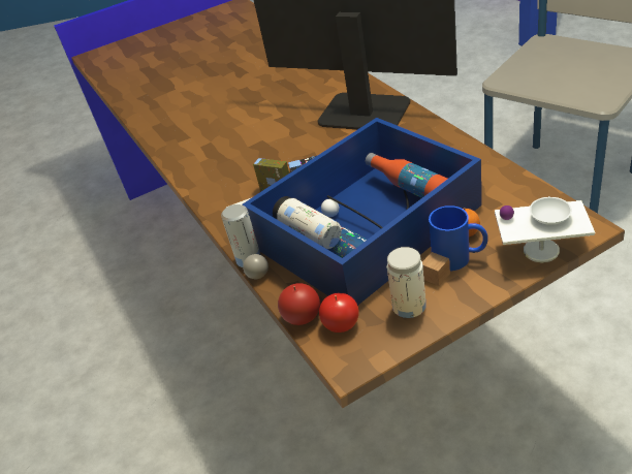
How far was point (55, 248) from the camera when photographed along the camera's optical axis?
106.20 inches

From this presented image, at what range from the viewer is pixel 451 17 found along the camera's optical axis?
62.78 inches

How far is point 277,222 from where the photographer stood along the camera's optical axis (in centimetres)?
136.4

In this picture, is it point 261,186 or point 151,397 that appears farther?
point 151,397

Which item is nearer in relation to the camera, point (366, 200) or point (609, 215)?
point (366, 200)

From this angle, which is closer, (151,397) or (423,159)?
(423,159)

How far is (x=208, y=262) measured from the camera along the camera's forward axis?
2.48 meters

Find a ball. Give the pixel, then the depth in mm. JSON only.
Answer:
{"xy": [255, 266], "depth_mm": 1394}

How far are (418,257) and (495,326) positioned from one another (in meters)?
0.92

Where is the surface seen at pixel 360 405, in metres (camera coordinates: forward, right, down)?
(1.896, 0.123, 0.464)

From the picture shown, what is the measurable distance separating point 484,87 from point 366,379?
4.336 feet

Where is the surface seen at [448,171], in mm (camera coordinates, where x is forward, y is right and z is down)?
(1494, 287, -141)

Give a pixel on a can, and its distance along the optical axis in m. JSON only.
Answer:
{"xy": [240, 232], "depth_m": 1.395}

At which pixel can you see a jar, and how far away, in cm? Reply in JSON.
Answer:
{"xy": [406, 282], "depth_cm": 120.9}

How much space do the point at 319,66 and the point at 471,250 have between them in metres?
0.73

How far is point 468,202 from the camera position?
144.7 centimetres

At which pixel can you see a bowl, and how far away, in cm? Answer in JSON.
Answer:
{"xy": [550, 211], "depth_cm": 130.9}

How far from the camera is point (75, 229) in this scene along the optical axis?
109.04 inches

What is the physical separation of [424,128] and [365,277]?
0.61 meters

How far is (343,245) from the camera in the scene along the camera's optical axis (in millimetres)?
1354

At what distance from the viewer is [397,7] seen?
1.63 metres
